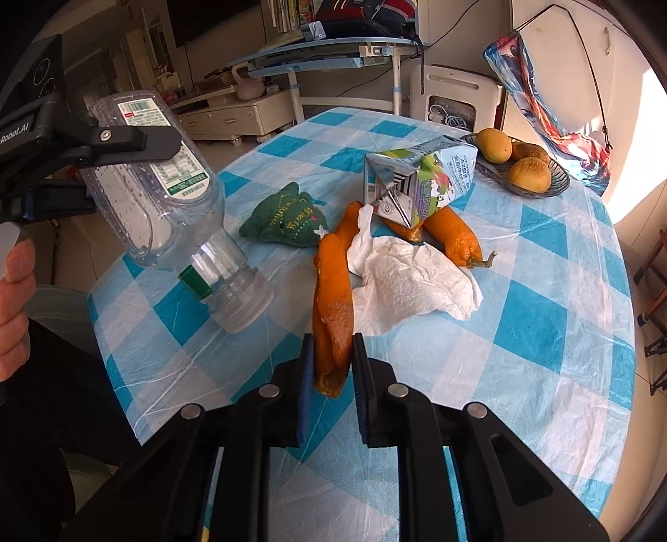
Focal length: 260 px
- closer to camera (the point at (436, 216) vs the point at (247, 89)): the point at (436, 216)
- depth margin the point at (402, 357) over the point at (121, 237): 51 millimetres
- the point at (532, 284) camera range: 148 millimetres
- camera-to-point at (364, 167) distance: 163 millimetres
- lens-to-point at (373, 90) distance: 1039 millimetres
